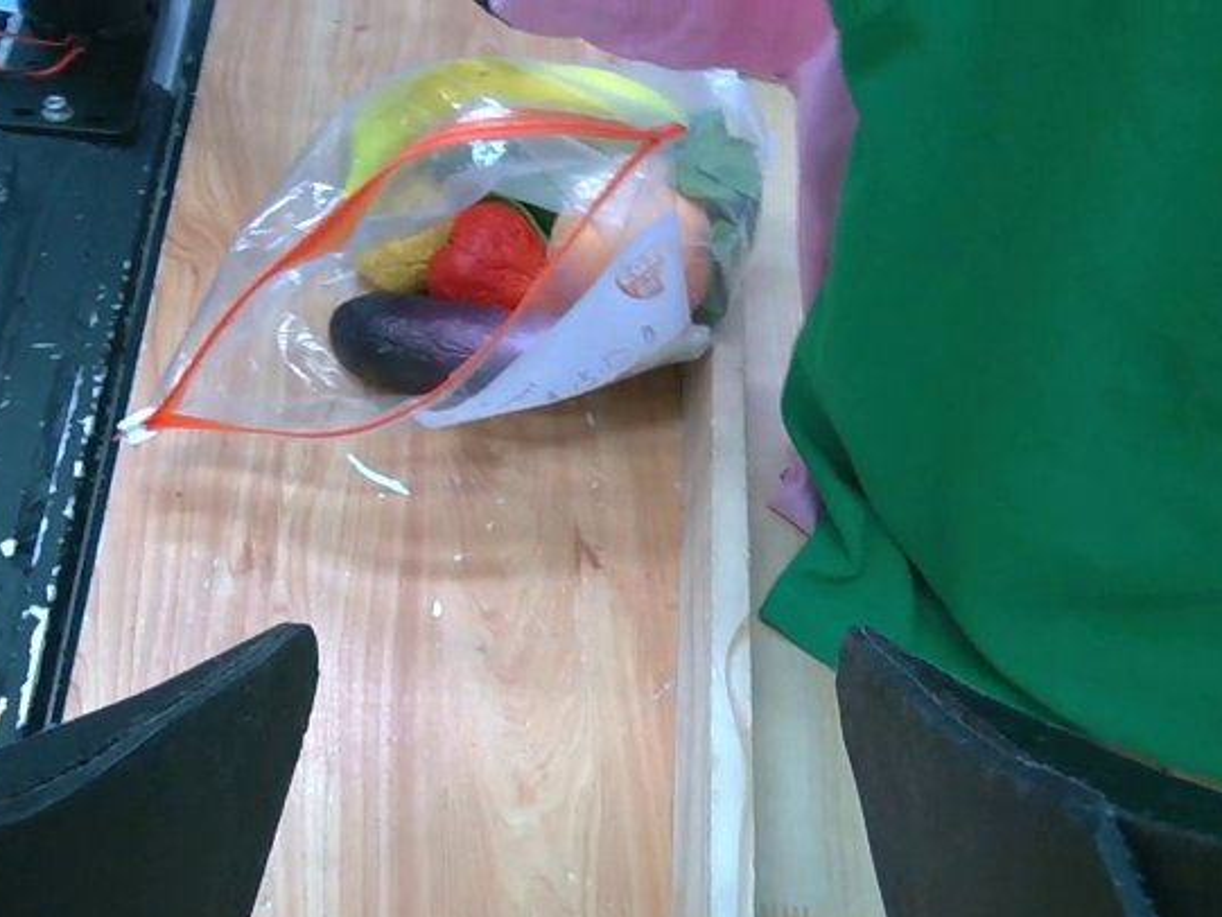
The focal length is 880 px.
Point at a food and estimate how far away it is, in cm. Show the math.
Position in the image: (489, 260)
Opposite edges: (467, 299), (518, 209)
Apparent span = √((518 − 467)² + (299 − 209)²) = 103 px
Physical span ≈ 4.7 cm
Depth = focal length × physical span ÷ apparent span = 880 × 4.7 ÷ 103 = 40.2 cm
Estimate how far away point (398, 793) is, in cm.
33.1
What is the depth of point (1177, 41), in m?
0.180
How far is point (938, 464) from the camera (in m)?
0.315
